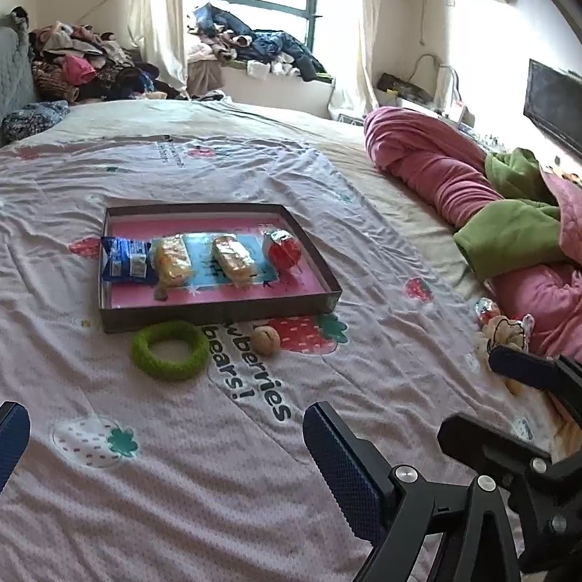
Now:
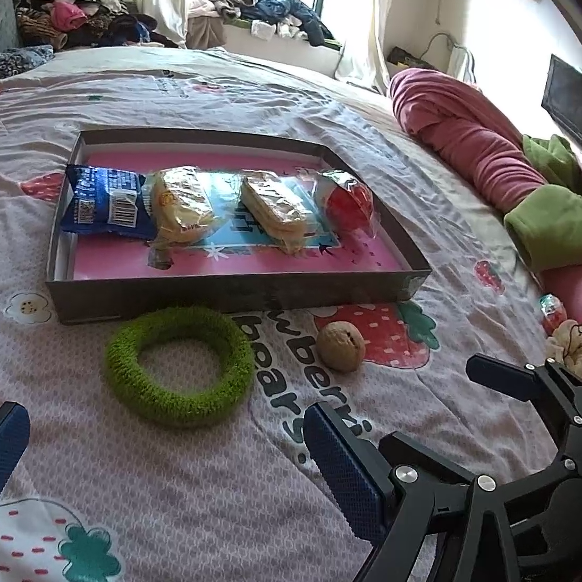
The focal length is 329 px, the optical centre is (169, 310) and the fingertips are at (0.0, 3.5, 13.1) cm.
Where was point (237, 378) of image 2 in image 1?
[199, 356]
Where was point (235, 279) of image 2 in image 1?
[205, 305]
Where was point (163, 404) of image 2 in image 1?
[160, 366]
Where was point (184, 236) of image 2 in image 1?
[173, 282]
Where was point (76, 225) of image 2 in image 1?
[111, 276]
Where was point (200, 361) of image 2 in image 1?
[181, 349]
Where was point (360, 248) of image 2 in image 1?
[294, 280]
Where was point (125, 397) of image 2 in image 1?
[141, 366]
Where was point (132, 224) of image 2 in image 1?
[143, 275]
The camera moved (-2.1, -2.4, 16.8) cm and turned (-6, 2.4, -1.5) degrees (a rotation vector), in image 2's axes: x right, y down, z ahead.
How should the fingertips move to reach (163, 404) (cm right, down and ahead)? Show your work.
In image 1: (160, 366)
Lens distortion: small
Without the rotation = (160, 366) rotated by (6, -2.4, 1.5) degrees = (145, 331)
Parallax in y = 331 - 404 = -73 px
Pixels from centre = 331 - 310 = 21 px
Depth = (focal length * move down - pixels from centre * move ahead) / parallax = (329 * (-2.4) - 21 * 16.8) / (-73) = (-789.6 - 352.8) / (-73) = -1142.4 / (-73) = 15.6 cm
Right of the camera = (x - centre x) * depth / focal length = (163 - 169) * 15.6 / 329 = -0.3 cm
Down from the camera = (y - centre y) * depth / focal length = (404 - 310) * 15.6 / 329 = 4.5 cm
From the fingertips = (right, down, depth) - fingertips = (-0.3, 4.5, 15.6) - (0.0, 3.5, 13.1) = (-0.3, 1.0, 2.5) cm
Between the fingers? no
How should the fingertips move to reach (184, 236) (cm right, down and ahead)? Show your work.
In image 1: (173, 282)
Lens distortion: small
Without the rotation = (173, 282) rotated by (6, -2.4, 1.5) degrees = (160, 247)
Parallax in x = 160 - 184 = -24 px
Pixels from centre = 160 - 169 = -9 px
Depth = (focal length * move right - pixels from centre * move ahead) / parallax = (329 * (-2.1) - (-9) * 16.8) / (-24) = (-690.9 - (-151.2)) / (-24) = -539.7 / (-24) = 22.5 cm
Right of the camera = (x - centre x) * depth / focal length = (184 - 169) * 22.5 / 329 = 1.0 cm
Down from the camera = (y - centre y) * depth / focal length = (236 - 310) * 22.5 / 329 = -5.1 cm
From the fingertips = (right, down, depth) - fingertips = (1.0, -5.1, 22.5) - (0.0, 3.5, 13.1) = (1.0, -8.6, 9.4) cm
Between the fingers? no
